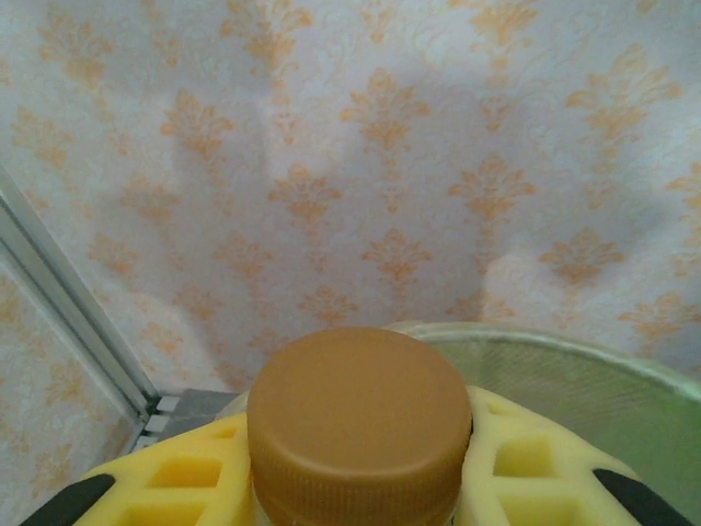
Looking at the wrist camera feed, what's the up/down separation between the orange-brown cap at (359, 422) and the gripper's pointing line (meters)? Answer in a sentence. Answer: Seen from the wrist camera, the orange-brown cap at (359, 422) sits off the gripper axis vertically, at 0.018 m up.
